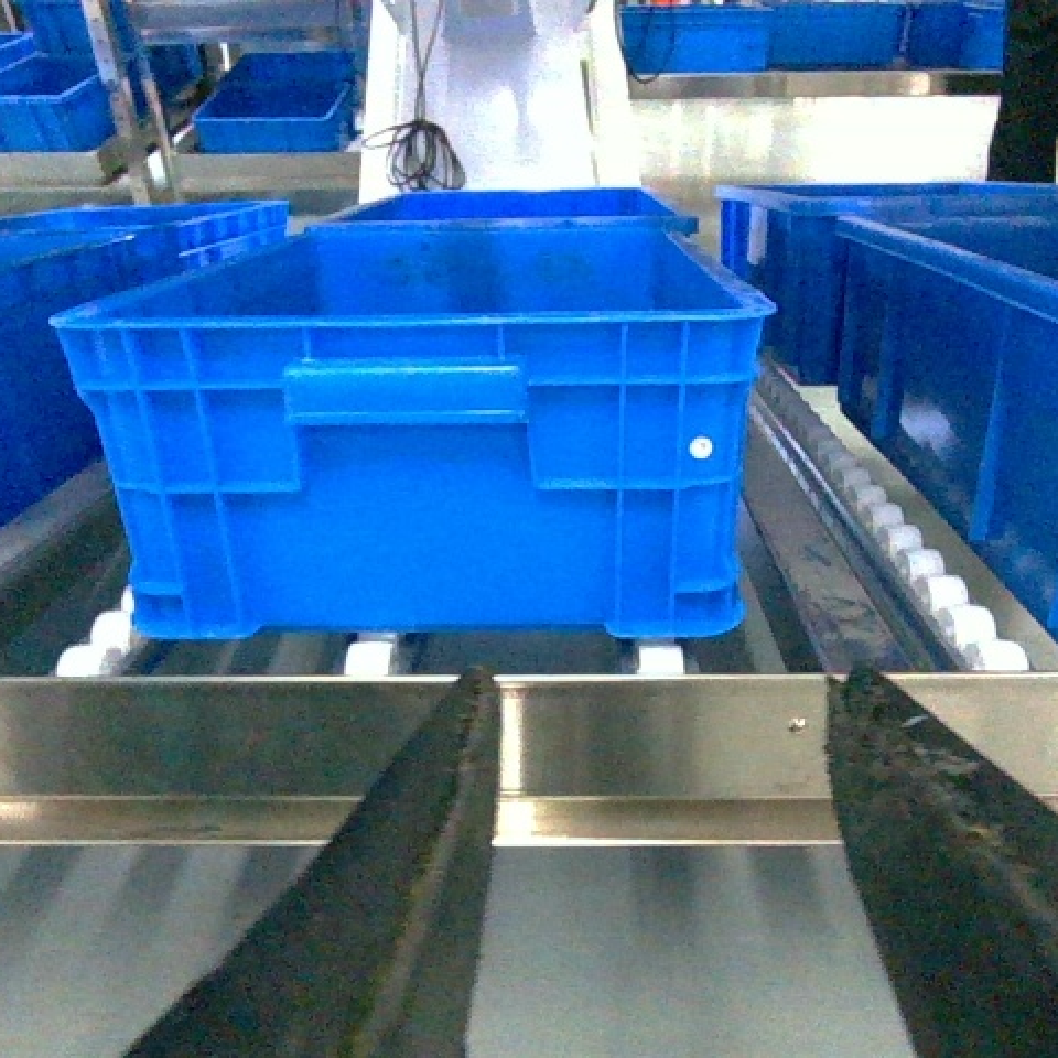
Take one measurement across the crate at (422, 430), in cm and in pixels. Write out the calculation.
True size: about 29.2 cm
Edge pixels: (102, 432), (742, 429)
Size in pixels = sqrt((742 - 102)^2 + (432 - 429)^2) = 640 px
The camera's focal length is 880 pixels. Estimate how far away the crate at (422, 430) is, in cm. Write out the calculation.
Distance = focal length * true size / size in pixels = 880 * 29.2 / 640 = 40.1 cm
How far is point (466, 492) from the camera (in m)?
0.407
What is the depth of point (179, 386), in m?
0.380
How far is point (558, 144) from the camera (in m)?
1.543
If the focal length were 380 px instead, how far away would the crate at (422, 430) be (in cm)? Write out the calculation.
Distance = focal length * true size / size in pixels = 380 * 29.2 / 640 = 17.3 cm
